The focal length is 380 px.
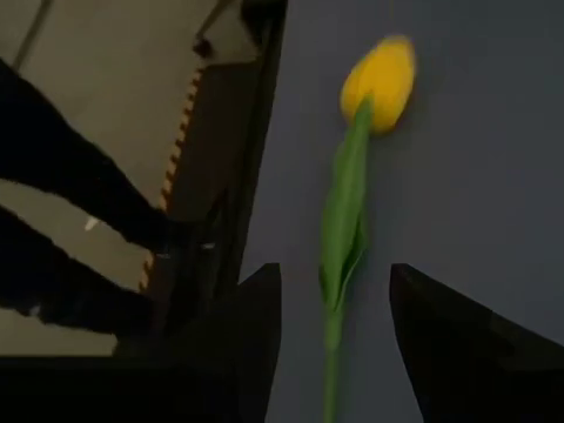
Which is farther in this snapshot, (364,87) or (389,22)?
(389,22)

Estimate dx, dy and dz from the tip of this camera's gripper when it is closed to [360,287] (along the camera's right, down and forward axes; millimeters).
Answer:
(20, 17, 71)

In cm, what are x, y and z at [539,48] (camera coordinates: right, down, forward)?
(12.9, -8.2, 18.3)

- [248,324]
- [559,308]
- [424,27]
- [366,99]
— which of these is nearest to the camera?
[248,324]

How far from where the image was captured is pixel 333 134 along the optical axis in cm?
20.9

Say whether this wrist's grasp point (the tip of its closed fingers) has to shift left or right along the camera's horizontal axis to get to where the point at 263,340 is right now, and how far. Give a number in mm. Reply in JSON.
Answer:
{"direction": "left", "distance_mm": 21}

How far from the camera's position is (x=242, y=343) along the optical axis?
0.219 ft

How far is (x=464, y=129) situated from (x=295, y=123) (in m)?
0.091

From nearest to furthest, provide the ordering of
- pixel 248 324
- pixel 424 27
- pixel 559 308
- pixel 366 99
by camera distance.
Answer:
pixel 248 324 < pixel 559 308 < pixel 366 99 < pixel 424 27

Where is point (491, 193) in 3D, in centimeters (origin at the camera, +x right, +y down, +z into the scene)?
(9.7, -0.8, 17.1)

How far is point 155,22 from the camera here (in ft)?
4.556

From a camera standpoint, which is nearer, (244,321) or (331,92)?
(244,321)

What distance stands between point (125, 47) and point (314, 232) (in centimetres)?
146.7

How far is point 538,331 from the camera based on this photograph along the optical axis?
148mm

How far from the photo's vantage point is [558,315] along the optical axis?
0.147 m

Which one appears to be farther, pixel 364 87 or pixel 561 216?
pixel 364 87

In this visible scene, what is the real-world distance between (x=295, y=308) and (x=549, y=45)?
0.182 meters

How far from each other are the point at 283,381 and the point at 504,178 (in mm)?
140

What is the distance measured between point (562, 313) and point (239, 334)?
147 millimetres

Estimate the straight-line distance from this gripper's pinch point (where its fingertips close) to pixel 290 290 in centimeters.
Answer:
8.5

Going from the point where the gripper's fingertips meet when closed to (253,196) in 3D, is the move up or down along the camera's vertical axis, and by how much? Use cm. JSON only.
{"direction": "up", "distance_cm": 2.7}

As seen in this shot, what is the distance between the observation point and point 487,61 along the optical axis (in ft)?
0.624

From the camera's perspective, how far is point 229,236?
209mm

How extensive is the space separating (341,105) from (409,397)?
5.65 inches

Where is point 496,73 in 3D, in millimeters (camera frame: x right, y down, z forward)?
(109, -70, 187)

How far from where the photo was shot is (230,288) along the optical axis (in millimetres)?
200

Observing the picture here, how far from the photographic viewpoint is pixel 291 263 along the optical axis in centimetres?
19.5
